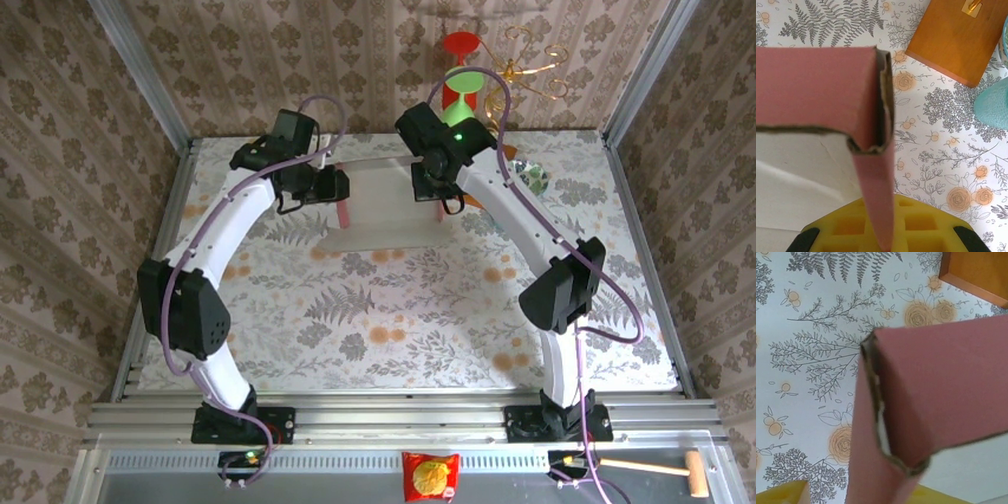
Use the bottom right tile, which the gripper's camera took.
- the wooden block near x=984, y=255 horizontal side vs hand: Right
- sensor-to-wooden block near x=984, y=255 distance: 36.9 cm
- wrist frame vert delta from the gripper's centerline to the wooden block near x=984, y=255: 6.6 cm up
